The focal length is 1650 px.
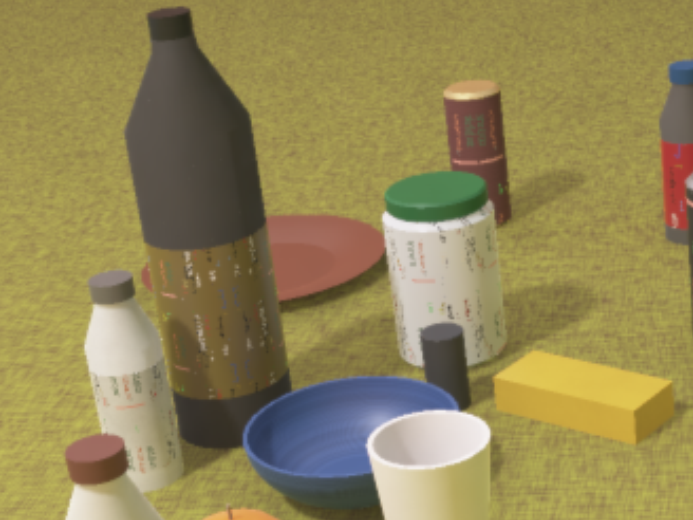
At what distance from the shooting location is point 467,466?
915 millimetres

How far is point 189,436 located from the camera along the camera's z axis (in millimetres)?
1213

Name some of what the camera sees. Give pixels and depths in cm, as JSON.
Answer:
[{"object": "block", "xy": [584, 396], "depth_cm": 114.6}, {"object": "cup", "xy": [436, 508], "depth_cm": 92.0}]

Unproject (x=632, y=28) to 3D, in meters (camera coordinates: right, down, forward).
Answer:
(0.383, -0.310, 2.205)

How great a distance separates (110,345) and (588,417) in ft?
1.091

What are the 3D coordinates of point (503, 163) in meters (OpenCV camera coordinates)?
(0.147, -0.090, 1.541)

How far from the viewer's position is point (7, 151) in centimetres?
201.0

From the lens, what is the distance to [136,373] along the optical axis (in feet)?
3.689

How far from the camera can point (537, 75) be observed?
2044 millimetres

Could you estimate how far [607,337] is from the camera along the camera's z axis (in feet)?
4.255

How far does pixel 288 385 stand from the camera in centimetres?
122.0

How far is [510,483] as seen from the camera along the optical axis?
43.29 inches
